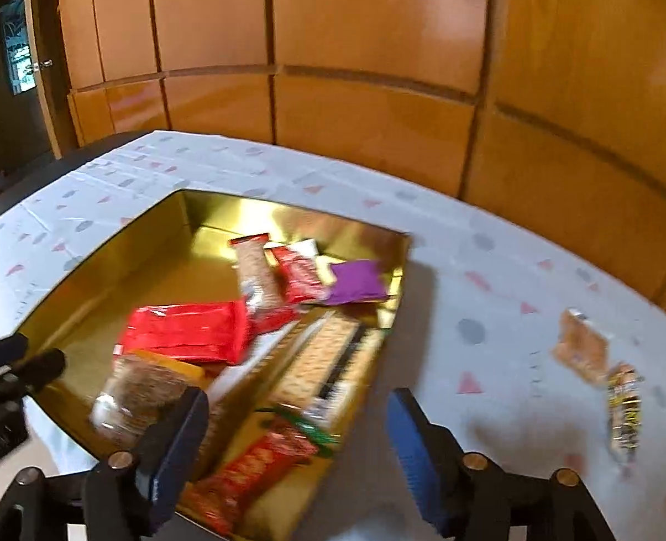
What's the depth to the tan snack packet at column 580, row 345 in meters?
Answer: 0.264
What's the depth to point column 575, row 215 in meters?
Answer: 0.409
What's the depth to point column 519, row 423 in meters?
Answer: 0.225
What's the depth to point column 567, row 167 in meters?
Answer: 0.384
